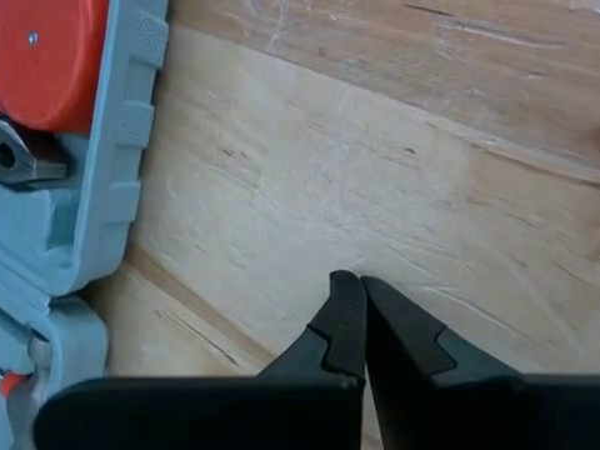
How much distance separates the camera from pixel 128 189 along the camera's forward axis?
138mm

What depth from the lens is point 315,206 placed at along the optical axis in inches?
4.52

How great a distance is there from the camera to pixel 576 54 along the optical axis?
0.081m

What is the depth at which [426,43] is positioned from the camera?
3.82 inches

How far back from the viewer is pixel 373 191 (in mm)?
106

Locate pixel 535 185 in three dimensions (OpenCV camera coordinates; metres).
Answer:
(0.052, -0.009, 0.086)

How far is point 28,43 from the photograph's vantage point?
0.435 ft

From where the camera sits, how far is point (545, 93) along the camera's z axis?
84mm

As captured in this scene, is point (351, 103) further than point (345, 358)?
Yes

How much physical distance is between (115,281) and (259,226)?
0.072m

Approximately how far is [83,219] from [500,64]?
4.83 inches

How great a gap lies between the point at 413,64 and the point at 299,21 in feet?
0.120

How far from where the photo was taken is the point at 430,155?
98 millimetres

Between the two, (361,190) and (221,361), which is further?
(221,361)

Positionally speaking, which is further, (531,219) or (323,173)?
(323,173)

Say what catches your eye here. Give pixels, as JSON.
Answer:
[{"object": "case", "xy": [78, 188]}]

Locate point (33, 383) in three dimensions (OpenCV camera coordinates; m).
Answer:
(-0.095, 0.057, 0.152)

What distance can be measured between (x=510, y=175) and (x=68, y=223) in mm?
136
